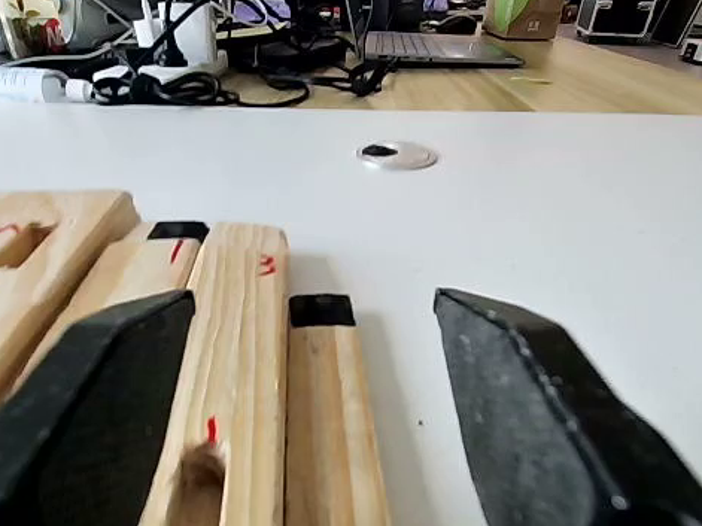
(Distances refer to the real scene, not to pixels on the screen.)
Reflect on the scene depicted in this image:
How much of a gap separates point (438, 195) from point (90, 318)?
0.24 meters

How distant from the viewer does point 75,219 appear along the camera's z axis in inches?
7.21

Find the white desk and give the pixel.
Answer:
(583, 218)

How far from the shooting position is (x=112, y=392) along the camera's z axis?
0.06 m

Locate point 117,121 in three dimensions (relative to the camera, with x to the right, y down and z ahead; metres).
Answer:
(-0.211, -0.128, 0.395)

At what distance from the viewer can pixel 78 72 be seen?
20.54 inches

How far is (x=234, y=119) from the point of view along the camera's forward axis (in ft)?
1.34

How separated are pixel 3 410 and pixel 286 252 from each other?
13.2 cm

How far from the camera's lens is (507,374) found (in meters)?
0.07

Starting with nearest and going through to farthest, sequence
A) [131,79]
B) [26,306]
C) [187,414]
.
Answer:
[187,414]
[26,306]
[131,79]

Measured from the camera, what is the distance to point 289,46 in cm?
68.0

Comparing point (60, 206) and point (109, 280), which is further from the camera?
point (60, 206)

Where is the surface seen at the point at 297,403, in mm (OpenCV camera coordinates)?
(-15, 39, 125)

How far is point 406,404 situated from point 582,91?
0.57 metres

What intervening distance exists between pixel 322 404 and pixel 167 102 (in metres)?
0.42

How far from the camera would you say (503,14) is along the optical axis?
1.06m

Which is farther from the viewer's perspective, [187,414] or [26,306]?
[26,306]

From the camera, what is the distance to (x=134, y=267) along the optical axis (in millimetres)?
162
